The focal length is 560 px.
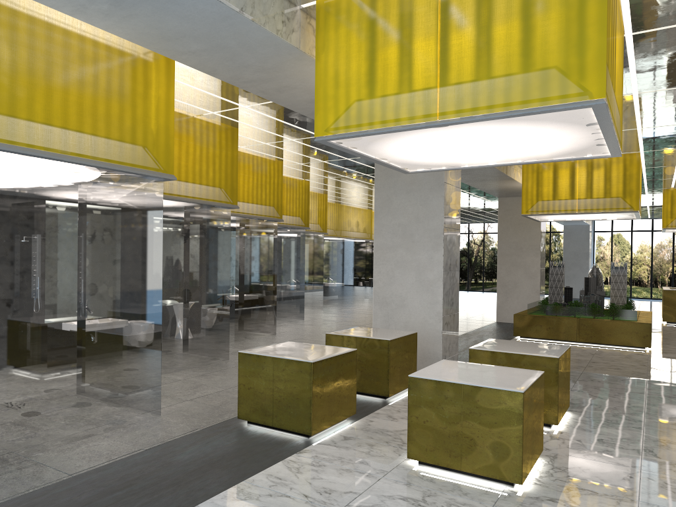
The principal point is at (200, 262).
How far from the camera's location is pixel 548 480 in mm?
6728

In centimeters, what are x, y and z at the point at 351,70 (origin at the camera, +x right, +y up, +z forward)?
(187, 237, 696)

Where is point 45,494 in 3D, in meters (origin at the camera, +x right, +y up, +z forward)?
(-1.71, -2.53, 6.13)

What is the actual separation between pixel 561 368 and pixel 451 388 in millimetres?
3399

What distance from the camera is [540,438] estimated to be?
7336mm

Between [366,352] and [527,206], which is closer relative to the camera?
[366,352]

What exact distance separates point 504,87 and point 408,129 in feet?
3.41

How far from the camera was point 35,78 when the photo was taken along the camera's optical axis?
714 cm

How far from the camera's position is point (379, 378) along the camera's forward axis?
10409mm

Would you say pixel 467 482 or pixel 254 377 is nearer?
pixel 467 482

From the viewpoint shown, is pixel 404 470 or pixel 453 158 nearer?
pixel 404 470

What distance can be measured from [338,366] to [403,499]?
2690 mm

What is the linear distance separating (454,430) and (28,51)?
22.9ft

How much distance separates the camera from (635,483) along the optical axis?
6.67 m

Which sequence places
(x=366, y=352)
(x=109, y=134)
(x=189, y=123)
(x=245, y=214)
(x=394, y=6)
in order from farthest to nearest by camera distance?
(x=245, y=214)
(x=189, y=123)
(x=366, y=352)
(x=109, y=134)
(x=394, y=6)

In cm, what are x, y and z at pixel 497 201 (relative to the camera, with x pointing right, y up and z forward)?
(1610, 331, 3058)

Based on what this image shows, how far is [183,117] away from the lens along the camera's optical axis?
41.6 ft

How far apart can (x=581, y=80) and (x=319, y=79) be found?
9.35ft

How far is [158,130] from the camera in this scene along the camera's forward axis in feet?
29.3

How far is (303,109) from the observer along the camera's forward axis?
1040cm

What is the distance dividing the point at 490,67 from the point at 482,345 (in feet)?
17.7

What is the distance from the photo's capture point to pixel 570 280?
41.5m

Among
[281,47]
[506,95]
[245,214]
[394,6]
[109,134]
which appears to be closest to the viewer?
[506,95]
